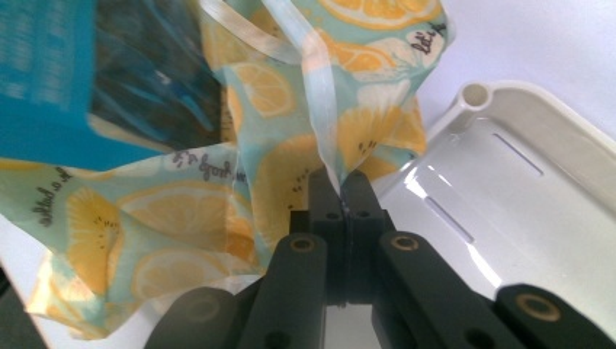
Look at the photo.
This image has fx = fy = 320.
**Question:** distance from camera to the blue pouch at x=80, y=71?
**Answer:** 8 cm

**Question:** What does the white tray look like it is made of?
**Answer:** It looks like it is made of smooth, shiny plastic.

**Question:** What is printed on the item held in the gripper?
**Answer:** It is printed with orange and yellow citrus slices and dark handwritten-style lettering on a pale blue-green background.

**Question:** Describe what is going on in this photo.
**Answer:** A black gripper is holding a brightly printed, crinkled item with a white ribbon-like strip. A white tray sits to the right, and part of a blue item with a dark area is at the upper left. They are on a pale surface.

